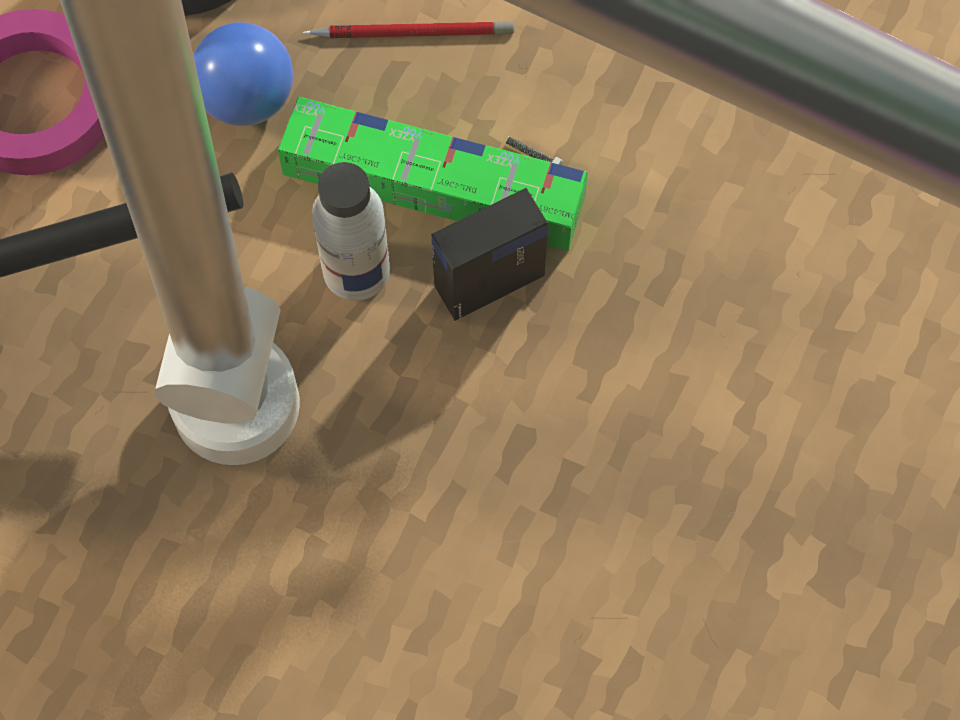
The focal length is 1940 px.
**What's the depth of the pen at x=415, y=30 in this frame, in meters? Reply in plain English.**
Approximately 1.31 m.

**How far is the pen at x=415, y=30 located from the bolt at x=531, y=151, in meters? Reply in plain English.**
0.12 m

**the camera and the spot at x=179, y=230 less than 2 m apart?**
Yep.

**If I'm looking through this camera, how far away is the ball at x=243, y=73, in meters? Reply in plain English.**
Somewhere near 1.23 m.

